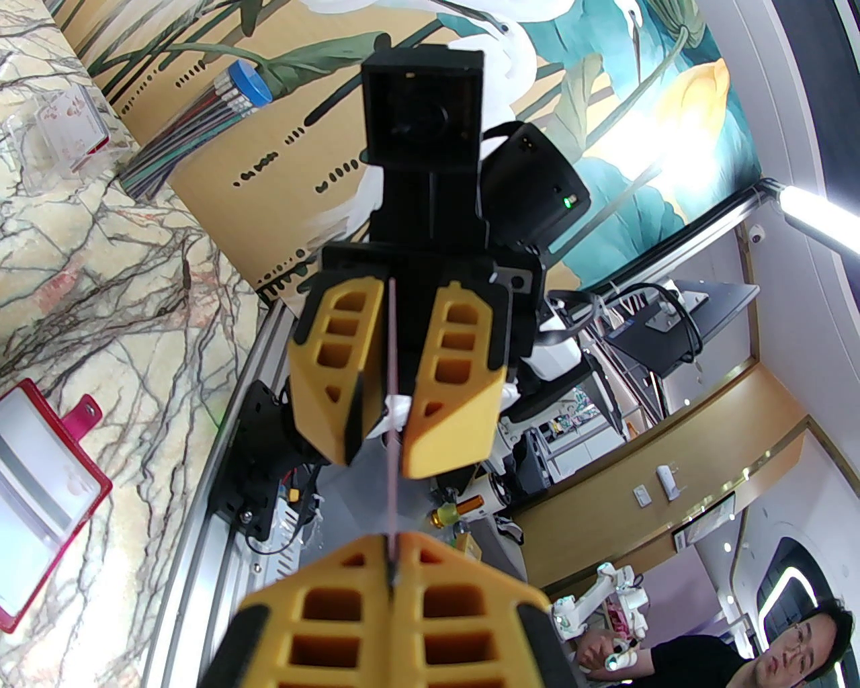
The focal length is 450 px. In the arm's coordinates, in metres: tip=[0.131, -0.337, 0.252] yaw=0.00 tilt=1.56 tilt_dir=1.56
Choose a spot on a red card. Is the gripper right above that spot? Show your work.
Red card: pixel (52, 486)
Going straight down, the gripper lands at: (43, 624)
Offset right in the picture ≈ -0.036 m
Offset up in the picture ≈ 0.091 m
Picture right, in the arm's axes = (cos(yaw), sin(yaw)) = (cos(0.00), sin(0.00)) = (1.000, 0.000)
Picture up, in the arm's axes = (-sin(yaw), cos(yaw)) = (0.000, 1.000)
Move = offset right × picture right + offset up × picture up = -0.036 × (1.000, 0.000) + 0.091 × (0.000, 1.000) = (-0.036, 0.091) m
Goal = tip + move = (0.131, -0.337) + (-0.036, 0.091) = (0.095, -0.246) m
Distance to move = √((-0.036)² + 0.091²) = 0.098 m
Lined up (within 0.02 m)? 0.098 ≥ 0.02, so no
